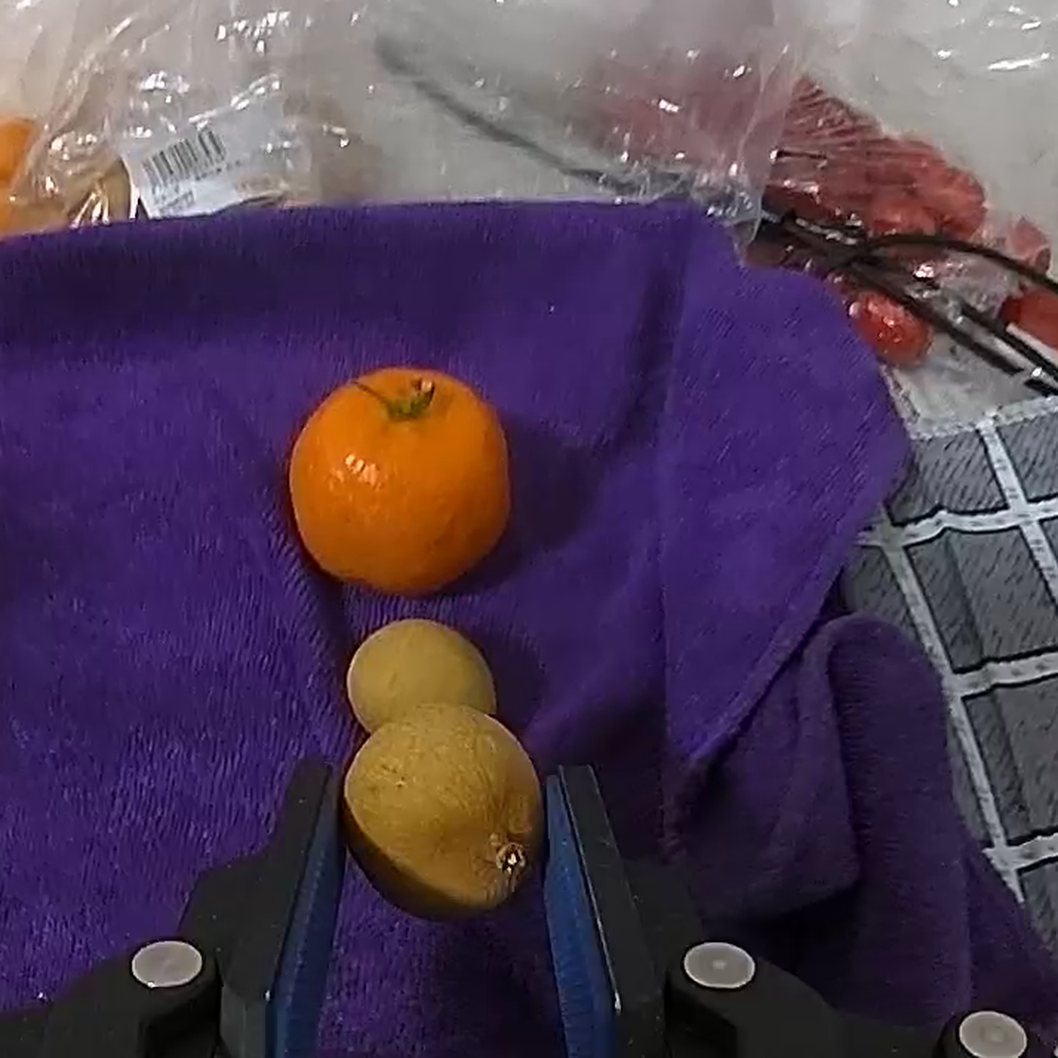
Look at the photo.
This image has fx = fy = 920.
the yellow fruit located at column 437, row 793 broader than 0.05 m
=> nope
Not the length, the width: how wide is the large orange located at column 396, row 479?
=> 0.041 m
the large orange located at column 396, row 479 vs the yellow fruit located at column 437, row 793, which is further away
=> the large orange
